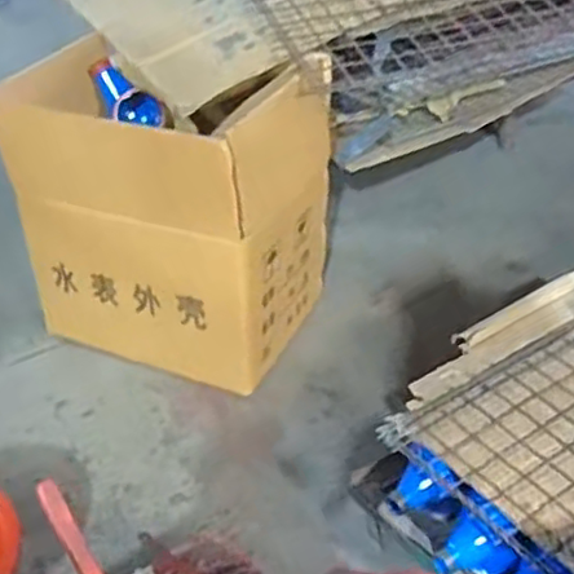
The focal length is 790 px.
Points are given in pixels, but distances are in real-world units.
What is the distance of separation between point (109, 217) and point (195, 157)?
0.214m

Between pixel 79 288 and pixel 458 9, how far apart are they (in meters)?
0.750

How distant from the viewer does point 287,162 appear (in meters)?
1.158

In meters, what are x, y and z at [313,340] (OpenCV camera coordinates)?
(0.047, 0.096, 1.406)

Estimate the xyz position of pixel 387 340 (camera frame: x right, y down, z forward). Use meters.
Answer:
(0.170, 0.092, 1.354)

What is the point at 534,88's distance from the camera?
1.731 meters

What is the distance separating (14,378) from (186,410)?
345mm

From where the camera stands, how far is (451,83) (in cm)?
162.2

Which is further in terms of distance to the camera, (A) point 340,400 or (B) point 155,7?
(B) point 155,7

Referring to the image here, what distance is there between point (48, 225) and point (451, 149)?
1029 mm

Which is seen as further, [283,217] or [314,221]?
[314,221]

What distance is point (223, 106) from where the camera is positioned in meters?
1.388

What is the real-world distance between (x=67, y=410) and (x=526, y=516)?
0.747 meters

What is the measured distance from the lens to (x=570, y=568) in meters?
0.761

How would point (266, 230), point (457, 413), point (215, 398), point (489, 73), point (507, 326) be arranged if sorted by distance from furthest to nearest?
point (489, 73), point (215, 398), point (266, 230), point (507, 326), point (457, 413)

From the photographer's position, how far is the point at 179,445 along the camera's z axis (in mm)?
1173

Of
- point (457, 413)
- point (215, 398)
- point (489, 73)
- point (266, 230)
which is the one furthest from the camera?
point (489, 73)

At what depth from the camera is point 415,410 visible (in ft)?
3.027

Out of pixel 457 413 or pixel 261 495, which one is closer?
pixel 457 413

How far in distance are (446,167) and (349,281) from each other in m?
0.433

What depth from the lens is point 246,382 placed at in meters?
1.244

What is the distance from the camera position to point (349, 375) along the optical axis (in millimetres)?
1291

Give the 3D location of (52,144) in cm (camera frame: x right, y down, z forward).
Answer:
(-34.3, -20.9, 113.4)
